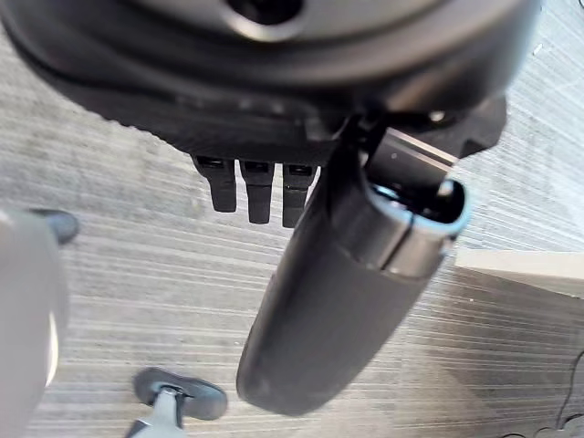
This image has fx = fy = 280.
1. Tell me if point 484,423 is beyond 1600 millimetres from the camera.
no
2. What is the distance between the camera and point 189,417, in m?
around 0.601 metres
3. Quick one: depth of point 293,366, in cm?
around 7.6 centimetres
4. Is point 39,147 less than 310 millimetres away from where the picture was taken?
no
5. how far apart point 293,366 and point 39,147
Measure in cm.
around 69.3 centimetres
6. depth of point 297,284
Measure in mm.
around 68 millimetres
